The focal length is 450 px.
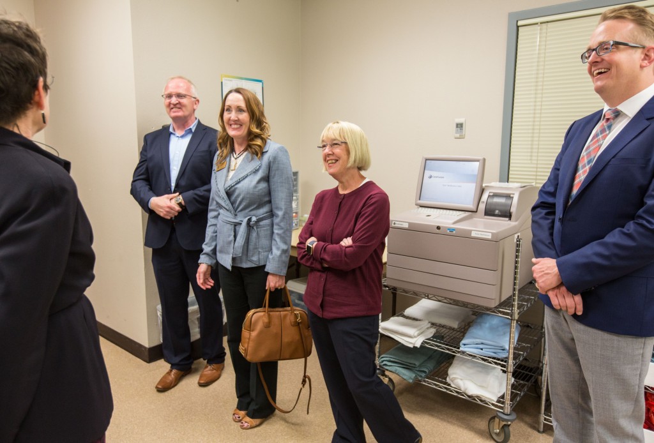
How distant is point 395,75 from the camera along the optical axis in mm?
3100

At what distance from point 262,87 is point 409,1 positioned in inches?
47.7

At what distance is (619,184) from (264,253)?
4.53 ft

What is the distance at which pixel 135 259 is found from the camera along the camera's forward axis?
113 inches

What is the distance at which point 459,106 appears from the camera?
111 inches

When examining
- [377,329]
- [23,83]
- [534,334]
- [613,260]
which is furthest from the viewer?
[534,334]

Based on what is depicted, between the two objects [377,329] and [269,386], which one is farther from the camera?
[269,386]

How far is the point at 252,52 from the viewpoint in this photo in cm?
335

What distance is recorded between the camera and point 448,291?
6.84ft

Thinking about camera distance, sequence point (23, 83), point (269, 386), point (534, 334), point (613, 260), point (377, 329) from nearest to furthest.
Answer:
point (23, 83)
point (613, 260)
point (377, 329)
point (269, 386)
point (534, 334)

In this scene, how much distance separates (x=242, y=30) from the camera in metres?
3.25

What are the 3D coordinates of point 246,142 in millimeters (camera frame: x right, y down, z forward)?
(-374, -371, 2115)

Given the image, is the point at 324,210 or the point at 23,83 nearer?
the point at 23,83

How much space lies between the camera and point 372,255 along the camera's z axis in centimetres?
179

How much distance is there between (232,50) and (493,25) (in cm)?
173

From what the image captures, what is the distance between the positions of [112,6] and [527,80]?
7.99 feet

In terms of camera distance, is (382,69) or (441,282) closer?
(441,282)

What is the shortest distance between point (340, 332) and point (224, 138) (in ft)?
3.53

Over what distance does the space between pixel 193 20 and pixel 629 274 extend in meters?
2.77

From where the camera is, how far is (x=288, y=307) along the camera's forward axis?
1.99 meters

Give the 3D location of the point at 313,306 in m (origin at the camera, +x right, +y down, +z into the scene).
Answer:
(-0.05, 0.34, 1.81)

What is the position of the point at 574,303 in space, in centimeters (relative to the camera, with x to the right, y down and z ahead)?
(78, 26, 142)

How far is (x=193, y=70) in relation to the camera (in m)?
2.96
